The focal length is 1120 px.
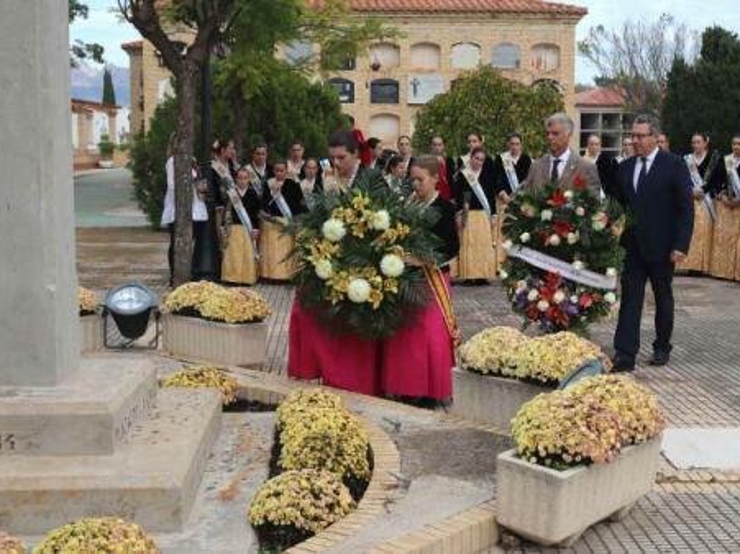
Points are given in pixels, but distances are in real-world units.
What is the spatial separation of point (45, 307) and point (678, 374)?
578 centimetres

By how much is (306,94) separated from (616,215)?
17023mm

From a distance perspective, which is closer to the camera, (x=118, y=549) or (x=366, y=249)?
(x=118, y=549)

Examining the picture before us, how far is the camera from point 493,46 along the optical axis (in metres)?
58.3

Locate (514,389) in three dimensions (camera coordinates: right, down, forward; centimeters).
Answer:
(86, 67, 667)

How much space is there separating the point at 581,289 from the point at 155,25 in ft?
21.6

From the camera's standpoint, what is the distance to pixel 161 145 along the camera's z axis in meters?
24.9

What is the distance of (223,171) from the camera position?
1558 centimetres

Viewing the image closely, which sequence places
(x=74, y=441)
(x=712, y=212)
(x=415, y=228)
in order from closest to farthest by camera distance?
(x=74, y=441)
(x=415, y=228)
(x=712, y=212)

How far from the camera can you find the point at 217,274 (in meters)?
15.8

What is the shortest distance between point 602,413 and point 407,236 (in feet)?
9.02

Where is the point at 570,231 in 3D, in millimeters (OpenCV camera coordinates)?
(1618, -365, 8994)

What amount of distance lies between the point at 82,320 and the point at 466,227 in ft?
25.2

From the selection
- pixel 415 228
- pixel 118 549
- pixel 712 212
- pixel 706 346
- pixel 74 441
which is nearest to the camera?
pixel 118 549

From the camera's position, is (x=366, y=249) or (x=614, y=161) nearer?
(x=366, y=249)

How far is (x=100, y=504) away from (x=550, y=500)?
2.07 metres

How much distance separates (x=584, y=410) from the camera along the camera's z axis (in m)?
5.18

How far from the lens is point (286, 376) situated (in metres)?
8.88

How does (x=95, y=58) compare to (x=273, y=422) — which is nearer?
(x=273, y=422)

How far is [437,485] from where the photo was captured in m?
5.69

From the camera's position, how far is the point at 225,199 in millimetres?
15818

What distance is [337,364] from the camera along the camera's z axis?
8.02 metres

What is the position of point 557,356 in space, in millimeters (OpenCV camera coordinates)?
(1105, 470, 6575)
